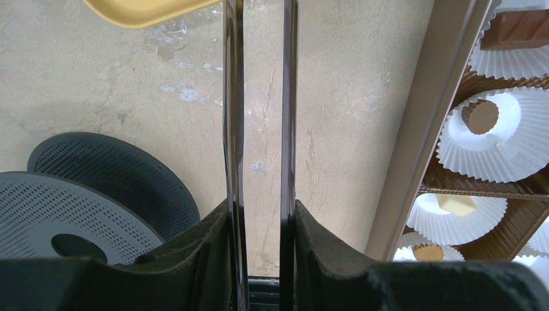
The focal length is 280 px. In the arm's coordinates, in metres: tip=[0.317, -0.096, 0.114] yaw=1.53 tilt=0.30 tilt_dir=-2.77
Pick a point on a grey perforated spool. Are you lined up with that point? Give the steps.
Grey perforated spool: at (50, 207)
Going straight down, the gripper lands at: (284, 119)
Offset right in the image ≈ -0.191 m
Offset up in the image ≈ -0.062 m
Image right, in the arm's axes = (cos(yaw), sin(yaw)) = (cos(1.53), sin(1.53)) = (0.041, 0.999)
Image up, in the arm's axes = (-sin(yaw), cos(yaw)) = (-0.999, 0.041)
Move = offset right × image right + offset up × image up = -0.191 × (0.041, 0.999) + (-0.062) × (-0.999, 0.041) = (0.054, -0.193) m
Target = tip + move = (0.317, -0.096) + (0.054, -0.193) = (0.371, -0.289) m
Length of the move = √(0.054² + (-0.193)²) = 0.200 m
Lined up (within 0.02 m)? 0.200 ≥ 0.02, so no
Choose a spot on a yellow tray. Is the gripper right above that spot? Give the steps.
Yellow tray: at (136, 14)
Going straight down, the gripper lands at: (284, 119)
Offset right in the image ≈ -0.098 m
Offset up in the image ≈ 0.081 m
Image right, in the arm's axes = (cos(yaw), sin(yaw)) = (cos(1.53), sin(1.53)) = (0.041, 0.999)
Image up, in the arm's axes = (-sin(yaw), cos(yaw)) = (-0.999, 0.041)
Move = offset right × image right + offset up × image up = -0.098 × (0.041, 0.999) + 0.081 × (-0.999, 0.041) = (-0.085, -0.095) m
Target = tip + move = (0.317, -0.096) + (-0.085, -0.095) = (0.232, -0.191) m
Length of the move = √((-0.085)² + (-0.095)²) = 0.127 m
Lined up (within 0.02 m)? 0.127 ≥ 0.02, so no
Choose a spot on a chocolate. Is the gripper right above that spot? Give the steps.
Chocolate: at (519, 28)
Going straight down, the gripper lands at: (284, 119)
Offset right in the image ≈ 0.140 m
Offset up in the image ≈ 0.078 m
Image right, in the arm's axes = (cos(yaw), sin(yaw)) = (cos(1.53), sin(1.53)) = (0.041, 0.999)
Image up, in the arm's axes = (-sin(yaw), cos(yaw)) = (-0.999, 0.041)
Move = offset right × image right + offset up × image up = 0.140 × (0.041, 0.999) + 0.078 × (-0.999, 0.041) = (-0.072, 0.143) m
Target = tip + move = (0.317, -0.096) + (-0.072, 0.143) = (0.245, 0.047) m
Length of the move = √((-0.072)² + 0.143²) = 0.160 m
Lined up (within 0.02 m)? 0.160 ≥ 0.02, so no
